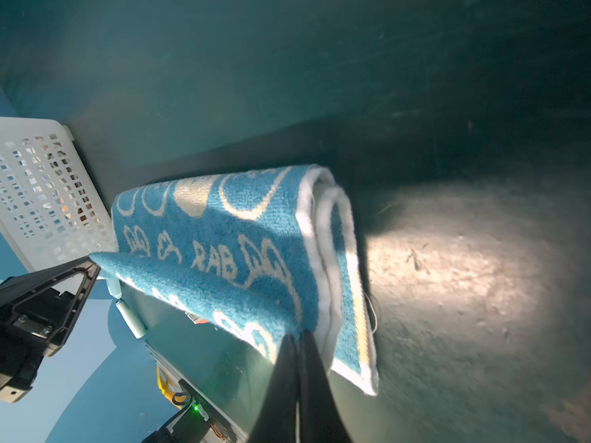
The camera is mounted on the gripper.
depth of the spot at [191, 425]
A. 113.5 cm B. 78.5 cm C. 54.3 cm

C

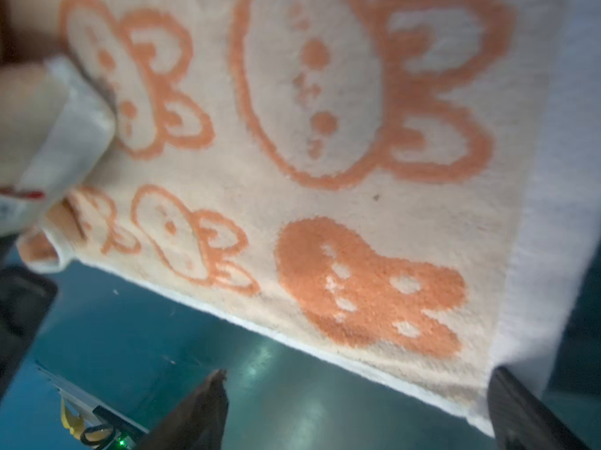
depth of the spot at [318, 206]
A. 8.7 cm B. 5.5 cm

A

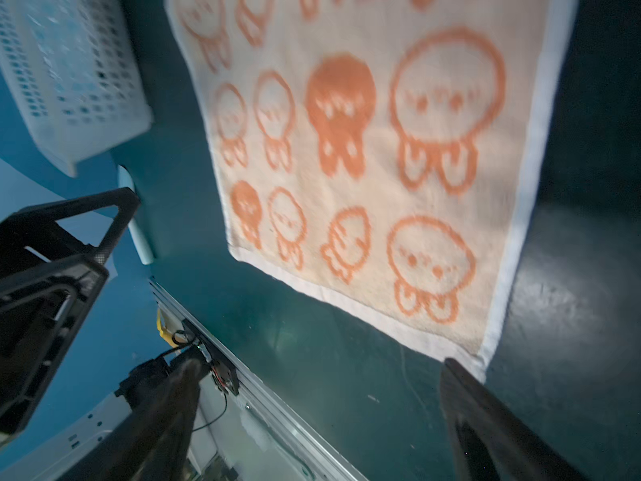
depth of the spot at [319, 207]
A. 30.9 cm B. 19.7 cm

B

